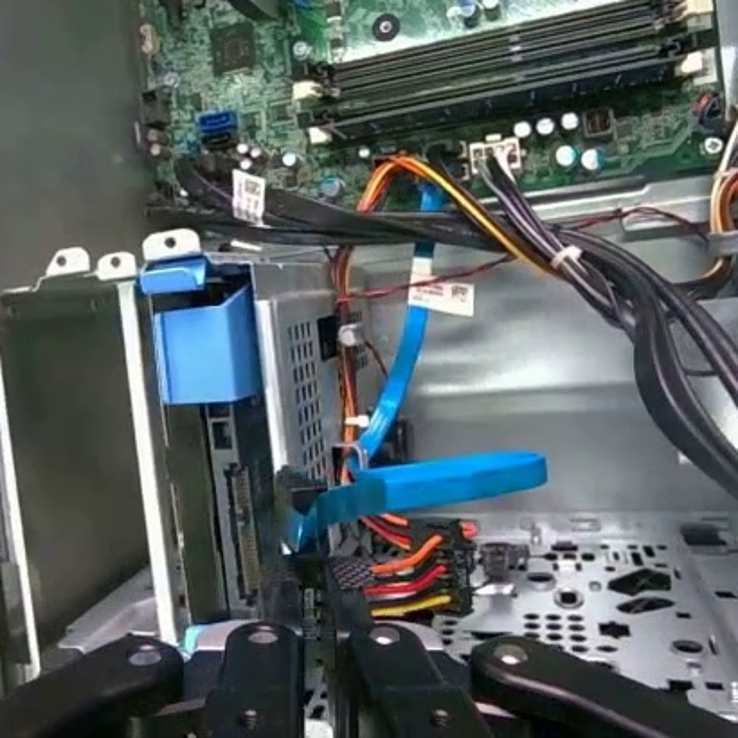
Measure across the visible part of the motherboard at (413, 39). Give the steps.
Actual size ≈ 24.5 cm
Edges: (141, 39), (717, 39)
Apparent size = 717 - 141 = 576 px
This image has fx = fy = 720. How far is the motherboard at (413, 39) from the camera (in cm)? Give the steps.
Depth = focal length · actual size / apparent size = 720 · 24.5 / 576 = 30.6 cm
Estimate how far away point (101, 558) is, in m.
0.274
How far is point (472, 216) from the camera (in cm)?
25.4
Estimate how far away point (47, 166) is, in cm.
25.4
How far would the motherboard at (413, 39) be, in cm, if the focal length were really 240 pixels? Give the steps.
Depth = focal length · actual size / apparent size = 240 · 24.5 / 576 = 10.2 cm
